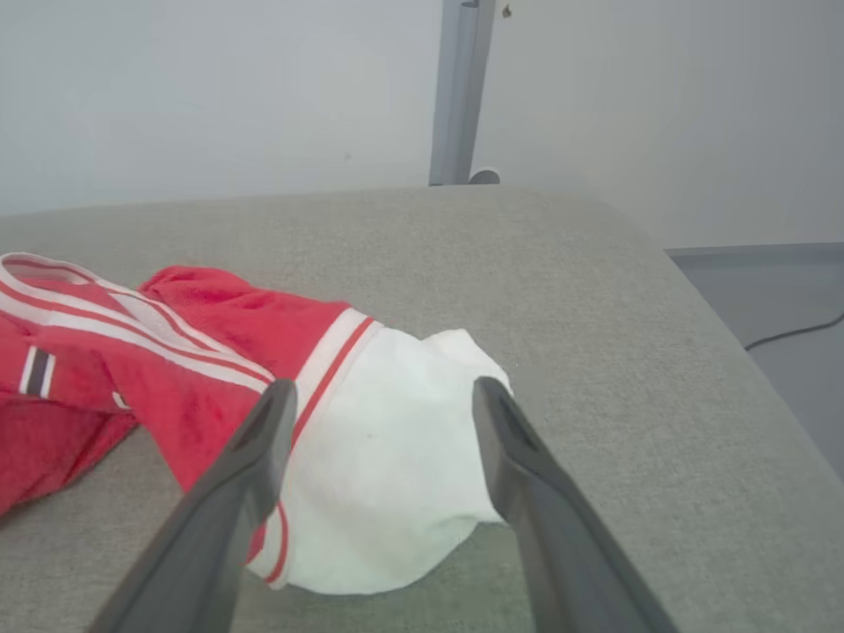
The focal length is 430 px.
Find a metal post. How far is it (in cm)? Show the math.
Location: (459, 87)
Edge pixels: (436, 90), (482, 94)
Size in pixels = √((482 − 436)² + (94 − 90)²) = 46 px
Real size ≈ 5.6 cm
Distance = focal length × real size ÷ size in pixels = 430 × 5.6 ÷ 46 = 52.3 cm
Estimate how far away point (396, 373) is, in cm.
17.6
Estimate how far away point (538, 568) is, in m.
0.067
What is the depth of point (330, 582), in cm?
15.5
